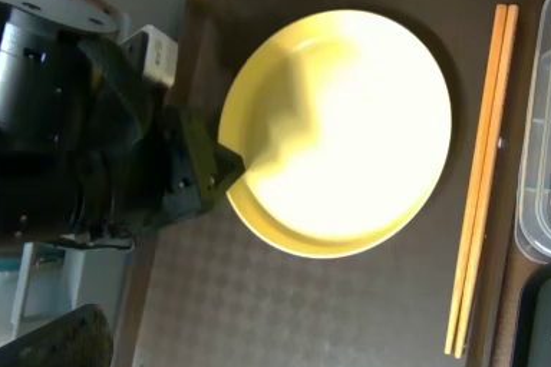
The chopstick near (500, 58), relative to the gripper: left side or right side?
My answer: right.

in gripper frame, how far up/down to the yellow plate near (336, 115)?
Go 3.4 cm down.

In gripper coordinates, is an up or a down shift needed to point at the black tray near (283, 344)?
The gripper should go down.

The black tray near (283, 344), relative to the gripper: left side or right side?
My answer: left.

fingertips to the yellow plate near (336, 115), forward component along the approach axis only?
Close to 27.4 cm.

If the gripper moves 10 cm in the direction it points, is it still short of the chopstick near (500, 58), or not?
yep

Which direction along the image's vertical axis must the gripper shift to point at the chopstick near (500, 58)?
The answer is up.

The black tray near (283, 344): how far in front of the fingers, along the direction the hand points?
Something like 19.1 cm.

